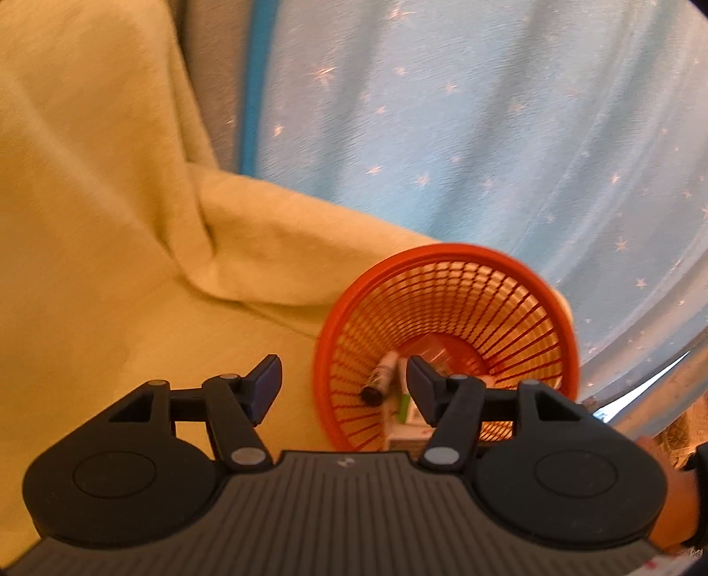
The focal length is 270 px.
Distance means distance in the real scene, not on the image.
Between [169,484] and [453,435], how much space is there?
0.071 meters

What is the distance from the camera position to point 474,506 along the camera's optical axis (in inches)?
1.58

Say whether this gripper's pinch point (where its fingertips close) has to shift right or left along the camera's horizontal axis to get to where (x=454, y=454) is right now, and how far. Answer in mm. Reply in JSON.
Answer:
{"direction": "right", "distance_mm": 24}

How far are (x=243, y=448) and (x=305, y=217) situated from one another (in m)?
0.223

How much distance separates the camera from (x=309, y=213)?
0.250 metres

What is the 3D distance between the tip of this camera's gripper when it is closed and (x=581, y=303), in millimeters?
531

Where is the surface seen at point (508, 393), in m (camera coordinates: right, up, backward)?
(0.054, -0.036, -0.082)

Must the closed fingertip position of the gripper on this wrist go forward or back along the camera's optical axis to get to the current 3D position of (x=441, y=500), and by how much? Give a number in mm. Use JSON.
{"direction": "back", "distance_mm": 87}

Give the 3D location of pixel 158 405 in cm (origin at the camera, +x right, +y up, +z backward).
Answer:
(-6.5, -3.7, -6.8)

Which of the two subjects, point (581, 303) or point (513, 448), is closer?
point (513, 448)

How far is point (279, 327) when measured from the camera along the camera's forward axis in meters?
0.320

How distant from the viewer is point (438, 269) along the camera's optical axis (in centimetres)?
25.4

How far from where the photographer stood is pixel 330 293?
0.287 metres

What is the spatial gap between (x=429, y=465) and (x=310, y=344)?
0.914ft

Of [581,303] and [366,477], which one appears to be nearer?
[366,477]

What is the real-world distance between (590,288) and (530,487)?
54.5 centimetres

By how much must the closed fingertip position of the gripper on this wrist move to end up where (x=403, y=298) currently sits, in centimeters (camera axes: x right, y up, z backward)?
(4.9, 2.8, -14.5)

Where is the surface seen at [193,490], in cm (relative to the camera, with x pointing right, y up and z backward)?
(-3.5, -4.3, -4.1)

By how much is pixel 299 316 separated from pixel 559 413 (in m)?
0.288

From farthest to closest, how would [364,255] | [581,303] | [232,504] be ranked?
[581,303]
[364,255]
[232,504]

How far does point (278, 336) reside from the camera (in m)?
0.314

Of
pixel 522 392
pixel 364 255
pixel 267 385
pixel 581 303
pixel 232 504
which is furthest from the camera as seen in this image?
pixel 581 303

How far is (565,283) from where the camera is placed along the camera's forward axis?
1.387ft

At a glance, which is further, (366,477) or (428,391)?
(428,391)

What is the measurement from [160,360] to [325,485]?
0.294 metres

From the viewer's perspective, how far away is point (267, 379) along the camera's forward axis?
0.356 feet

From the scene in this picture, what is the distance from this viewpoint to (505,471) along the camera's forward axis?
4.6cm
